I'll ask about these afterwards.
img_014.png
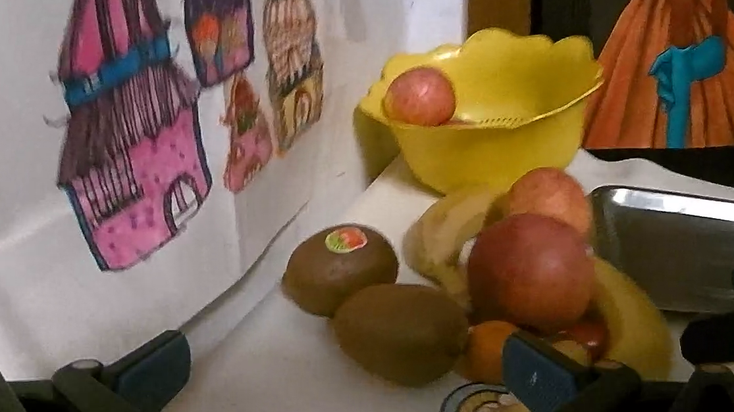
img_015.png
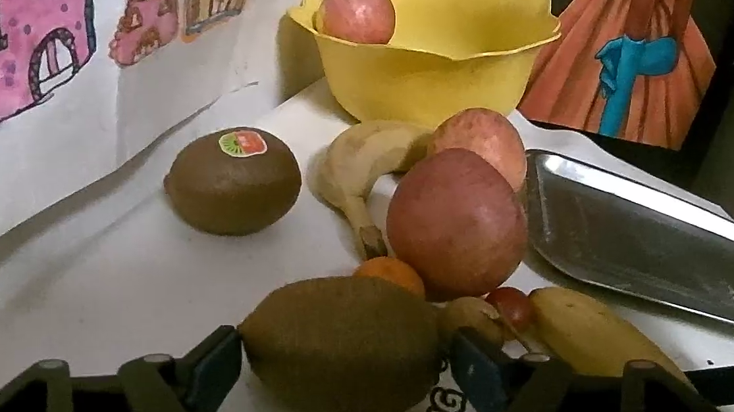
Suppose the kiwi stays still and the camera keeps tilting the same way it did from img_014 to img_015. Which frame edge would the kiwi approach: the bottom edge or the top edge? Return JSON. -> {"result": "the top edge"}
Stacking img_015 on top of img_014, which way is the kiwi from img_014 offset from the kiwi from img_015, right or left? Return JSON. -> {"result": "right"}
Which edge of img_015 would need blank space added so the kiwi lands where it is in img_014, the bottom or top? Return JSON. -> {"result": "top"}
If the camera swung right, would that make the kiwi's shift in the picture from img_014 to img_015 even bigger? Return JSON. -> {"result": "yes"}
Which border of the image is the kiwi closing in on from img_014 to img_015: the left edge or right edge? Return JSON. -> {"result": "left edge"}
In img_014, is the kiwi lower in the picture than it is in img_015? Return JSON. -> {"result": "yes"}
